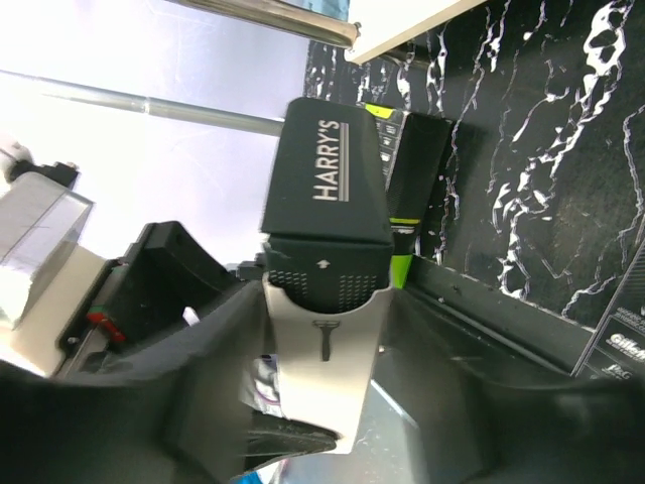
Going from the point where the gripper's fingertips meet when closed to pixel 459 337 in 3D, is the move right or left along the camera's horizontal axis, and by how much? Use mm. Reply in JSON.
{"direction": "right", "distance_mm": 33}

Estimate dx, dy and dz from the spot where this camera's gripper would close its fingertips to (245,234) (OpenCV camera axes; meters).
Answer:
(-0.163, -0.043, 0.654)

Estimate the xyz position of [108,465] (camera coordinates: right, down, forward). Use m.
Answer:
(-0.032, 0.032, 0.057)

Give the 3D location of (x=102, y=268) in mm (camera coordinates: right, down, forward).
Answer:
(-102, 10, 178)

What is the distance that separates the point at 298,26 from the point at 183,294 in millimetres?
292

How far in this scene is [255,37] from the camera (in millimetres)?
710

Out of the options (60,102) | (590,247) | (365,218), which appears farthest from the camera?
(60,102)

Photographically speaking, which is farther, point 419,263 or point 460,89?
point 419,263

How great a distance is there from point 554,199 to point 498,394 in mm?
259

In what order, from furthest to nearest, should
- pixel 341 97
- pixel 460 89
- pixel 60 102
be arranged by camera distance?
pixel 60 102 → pixel 341 97 → pixel 460 89

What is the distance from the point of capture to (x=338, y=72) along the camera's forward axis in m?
0.591

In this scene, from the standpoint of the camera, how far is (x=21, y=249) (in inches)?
4.85

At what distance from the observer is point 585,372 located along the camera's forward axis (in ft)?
0.657

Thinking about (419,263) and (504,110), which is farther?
(419,263)

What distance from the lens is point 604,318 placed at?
19.2 cm

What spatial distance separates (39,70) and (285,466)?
2.578 feet

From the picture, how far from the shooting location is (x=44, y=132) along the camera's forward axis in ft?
2.059

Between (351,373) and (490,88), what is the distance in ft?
0.937

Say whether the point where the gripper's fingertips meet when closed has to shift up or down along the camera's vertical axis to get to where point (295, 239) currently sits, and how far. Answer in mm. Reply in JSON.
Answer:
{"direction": "up", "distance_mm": 21}

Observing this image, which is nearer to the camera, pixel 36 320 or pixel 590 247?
pixel 36 320

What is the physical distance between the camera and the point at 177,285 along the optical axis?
208 mm

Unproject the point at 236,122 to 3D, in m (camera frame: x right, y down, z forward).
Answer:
(-0.127, -0.174, 0.554)

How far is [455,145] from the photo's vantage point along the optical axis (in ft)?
1.198

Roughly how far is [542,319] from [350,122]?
22.9cm

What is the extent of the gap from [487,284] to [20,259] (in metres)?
0.310

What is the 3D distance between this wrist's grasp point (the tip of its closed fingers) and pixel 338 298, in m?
0.027

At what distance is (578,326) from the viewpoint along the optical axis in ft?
0.846
